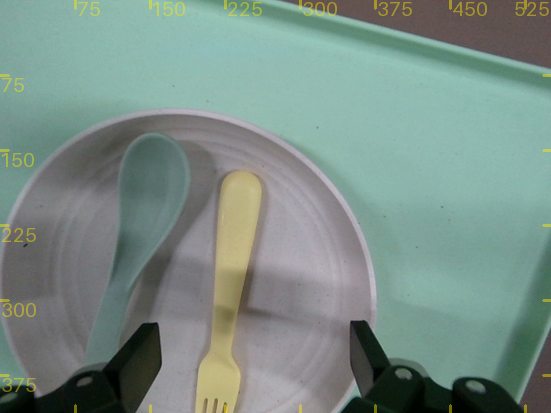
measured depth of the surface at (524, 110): 171 mm.
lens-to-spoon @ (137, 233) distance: 179 mm.
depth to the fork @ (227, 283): 185 mm.
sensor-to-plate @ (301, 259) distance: 188 mm.
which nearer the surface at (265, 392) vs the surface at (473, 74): The surface at (473, 74).
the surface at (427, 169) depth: 178 mm.
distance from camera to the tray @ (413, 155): 178 mm.
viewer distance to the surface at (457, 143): 175 mm.
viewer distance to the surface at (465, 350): 191 mm.
